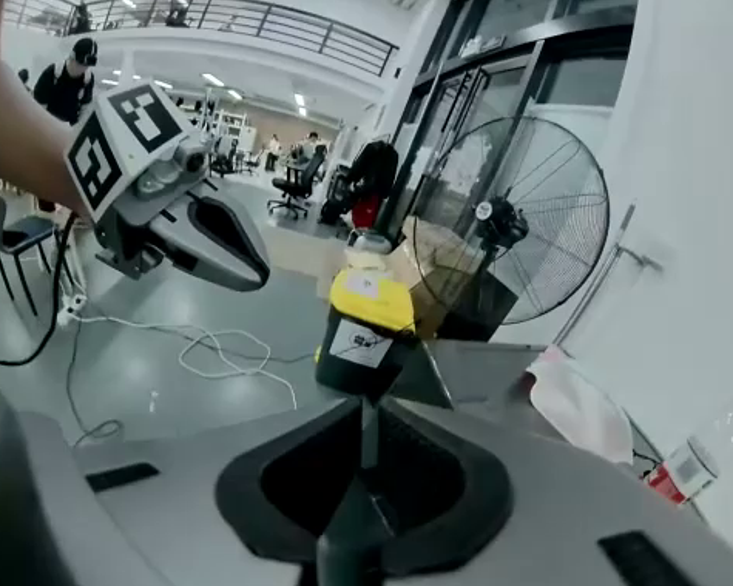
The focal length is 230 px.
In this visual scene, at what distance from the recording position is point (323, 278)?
7.048 feet

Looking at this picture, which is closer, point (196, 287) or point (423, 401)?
point (423, 401)

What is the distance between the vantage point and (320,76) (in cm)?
352.2

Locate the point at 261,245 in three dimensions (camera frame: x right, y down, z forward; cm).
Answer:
(-10.1, -4.5, 21.4)

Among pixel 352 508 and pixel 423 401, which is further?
pixel 352 508

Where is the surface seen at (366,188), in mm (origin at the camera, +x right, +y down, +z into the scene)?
(-5, -1345, 2873)

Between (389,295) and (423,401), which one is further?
(389,295)

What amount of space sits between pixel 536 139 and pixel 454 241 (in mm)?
947

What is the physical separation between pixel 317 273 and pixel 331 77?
4.24 metres

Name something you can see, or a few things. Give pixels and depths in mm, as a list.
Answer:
- yellow-topped box (369, 315): 941 mm

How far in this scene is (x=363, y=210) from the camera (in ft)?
10.14

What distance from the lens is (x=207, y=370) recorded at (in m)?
1.00

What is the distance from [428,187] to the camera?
231.0 centimetres

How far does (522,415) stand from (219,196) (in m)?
0.43

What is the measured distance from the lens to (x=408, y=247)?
1.60m

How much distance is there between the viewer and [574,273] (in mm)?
651

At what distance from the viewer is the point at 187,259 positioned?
16.3 centimetres

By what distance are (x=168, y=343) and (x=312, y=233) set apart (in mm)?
2364
